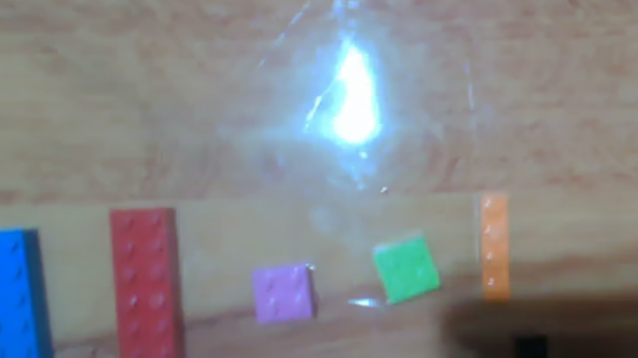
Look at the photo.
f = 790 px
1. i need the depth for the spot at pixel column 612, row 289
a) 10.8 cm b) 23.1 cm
b
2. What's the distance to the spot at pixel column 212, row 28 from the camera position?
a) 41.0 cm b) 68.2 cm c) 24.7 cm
c
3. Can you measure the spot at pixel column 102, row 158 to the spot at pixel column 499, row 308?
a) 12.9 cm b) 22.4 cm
a
